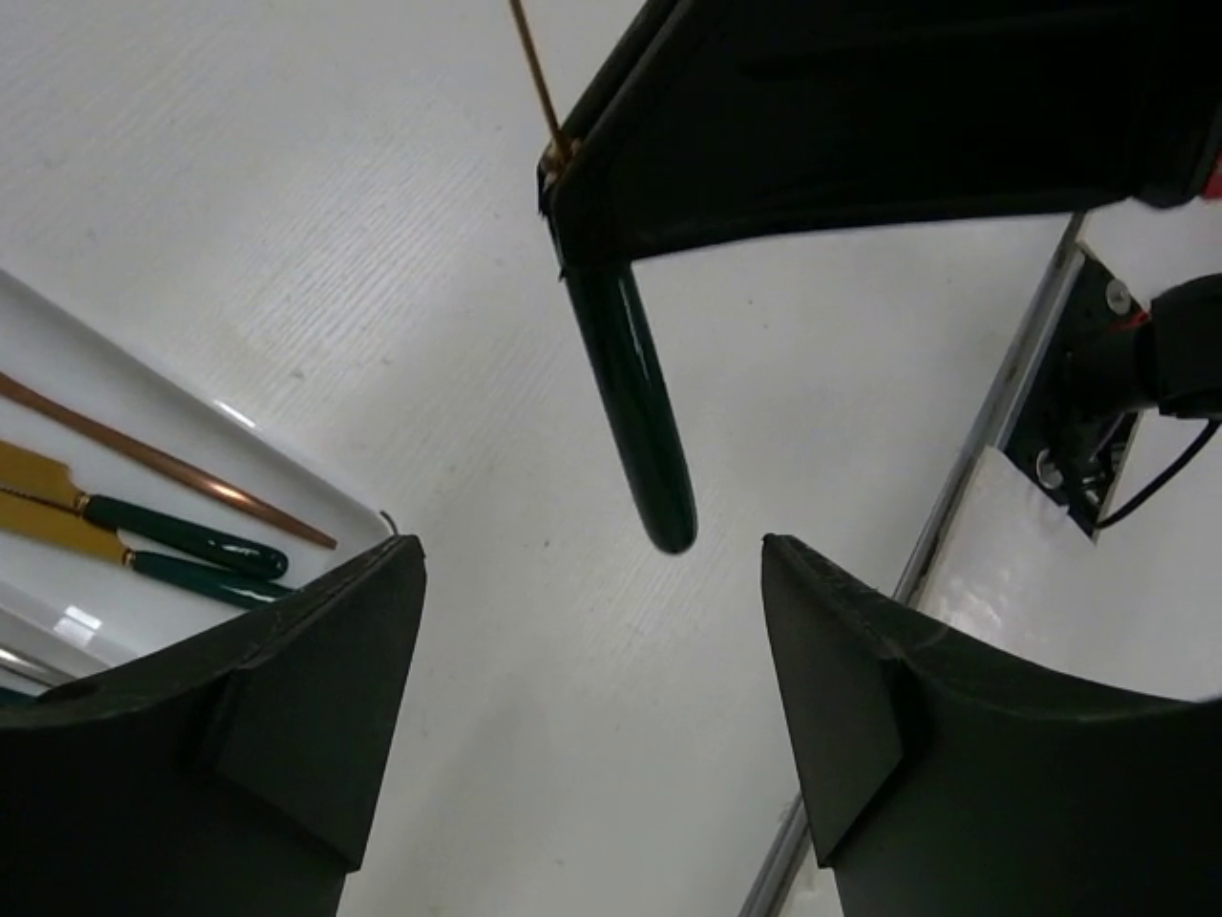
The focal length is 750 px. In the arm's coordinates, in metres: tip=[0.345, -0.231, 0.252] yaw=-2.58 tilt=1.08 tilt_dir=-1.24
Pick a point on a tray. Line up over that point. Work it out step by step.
Tray: pixel (96, 606)
Going straight down, the gripper lands at: (419, 567)
Offset right in the picture ≈ -0.132 m
Offset up in the picture ≈ -0.016 m
Picture right, in the arm's axes = (cos(yaw), sin(yaw)) = (cos(-2.58), sin(-2.58)) = (-0.846, -0.533)
Picture up, in the arm's axes = (-sin(yaw), cos(yaw)) = (0.533, -0.846)
Move = offset right × picture right + offset up × picture up = -0.132 × (-0.846, -0.533) + (-0.016) × (0.533, -0.846) = (0.103, 0.084) m
New position = tip + move = (0.345, -0.231) + (0.103, 0.084) = (0.448, -0.147) m
Length of the move = √(0.103² + 0.084²) = 0.133 m
Lined up before moving (within 0.02 m)? 0.133 ≥ 0.02, so no
